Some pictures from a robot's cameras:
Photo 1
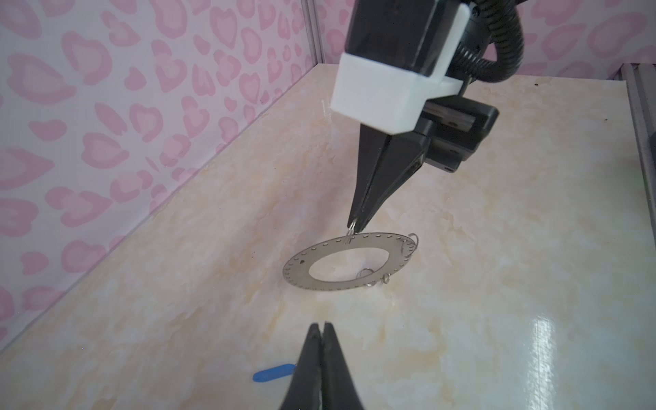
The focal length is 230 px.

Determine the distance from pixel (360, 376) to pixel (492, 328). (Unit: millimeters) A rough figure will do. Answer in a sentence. I get 150 mm.
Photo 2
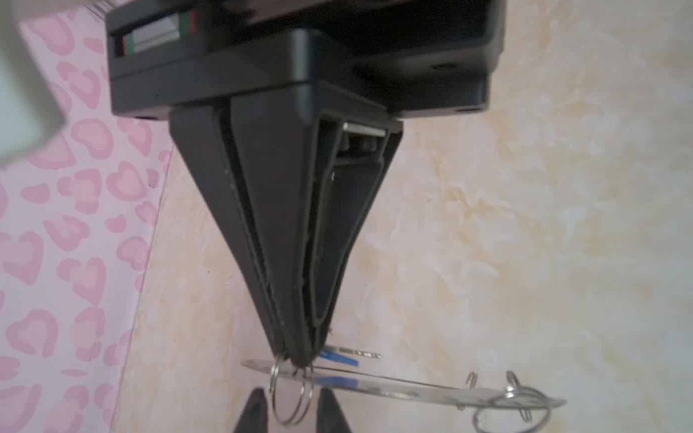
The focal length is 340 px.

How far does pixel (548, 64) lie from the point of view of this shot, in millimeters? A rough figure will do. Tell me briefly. Roughly 320 mm.
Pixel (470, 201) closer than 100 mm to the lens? no
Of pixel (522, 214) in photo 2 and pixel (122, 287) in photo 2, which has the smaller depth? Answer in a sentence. That would be pixel (522, 214) in photo 2.
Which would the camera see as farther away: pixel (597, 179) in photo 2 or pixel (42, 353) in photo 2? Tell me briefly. Farther: pixel (42, 353) in photo 2
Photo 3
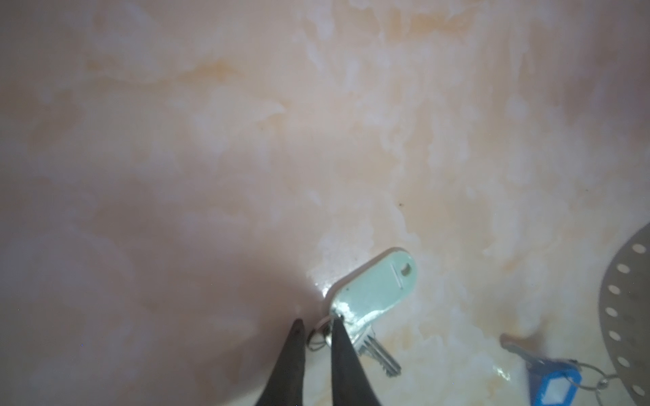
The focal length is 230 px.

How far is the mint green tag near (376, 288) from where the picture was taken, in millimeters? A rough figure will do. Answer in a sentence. It's 108 mm away.
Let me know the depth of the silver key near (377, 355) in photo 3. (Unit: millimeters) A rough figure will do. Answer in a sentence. The silver key near (377, 355) in photo 3 sits about 114 mm away.
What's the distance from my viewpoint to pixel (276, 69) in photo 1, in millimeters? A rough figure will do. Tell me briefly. Roughly 670 mm.
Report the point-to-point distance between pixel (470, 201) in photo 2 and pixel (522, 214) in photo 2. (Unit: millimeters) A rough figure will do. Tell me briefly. Around 39 mm.
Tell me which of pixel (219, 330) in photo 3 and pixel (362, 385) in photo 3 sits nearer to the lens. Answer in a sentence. Pixel (362, 385) in photo 3 is nearer the lens.
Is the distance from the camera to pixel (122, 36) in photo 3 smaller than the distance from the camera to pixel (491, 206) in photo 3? yes
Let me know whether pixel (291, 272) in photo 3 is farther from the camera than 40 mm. yes
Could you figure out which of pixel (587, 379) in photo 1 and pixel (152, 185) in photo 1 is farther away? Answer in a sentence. Pixel (152, 185) in photo 1 is further.
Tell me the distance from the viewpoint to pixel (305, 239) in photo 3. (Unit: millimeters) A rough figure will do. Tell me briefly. Estimated at 97 mm.
